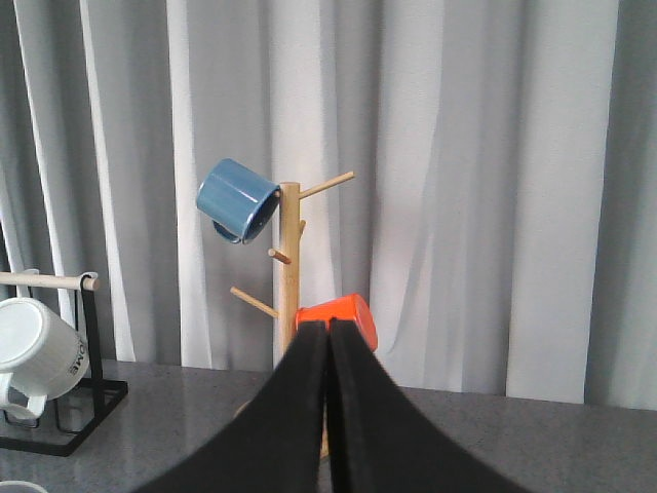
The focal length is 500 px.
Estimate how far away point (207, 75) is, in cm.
64.7
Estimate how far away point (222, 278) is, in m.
0.727
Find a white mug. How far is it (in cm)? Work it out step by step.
Pixel: (44, 354)
Opposite edges: (44, 305), (44, 405)
Apparent span = 405 − 305 = 100 px
Real span ≈ 11.1 cm
Distance = focal length × real span ÷ apparent span = 500 × 11.1 ÷ 100 = 55.5 cm
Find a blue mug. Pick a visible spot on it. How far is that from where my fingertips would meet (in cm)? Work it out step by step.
Where the fingertips would meet: pixel (338, 373), depth ≈ 11.7 cm
Blue mug: pixel (238, 199), depth ≈ 53.7 cm
Forward = object depth − fingertip depth = 53.7 − 11.7 = 42.0 cm
Right of the fingertips ≈ -9.5 cm
Down from the fingertips ≈ -6.9 cm
Total distance = √(forward² + right² + down²) = √(42.0² + (-9.5)² + (-6.9)²) = 43.6 cm
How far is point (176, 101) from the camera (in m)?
0.640
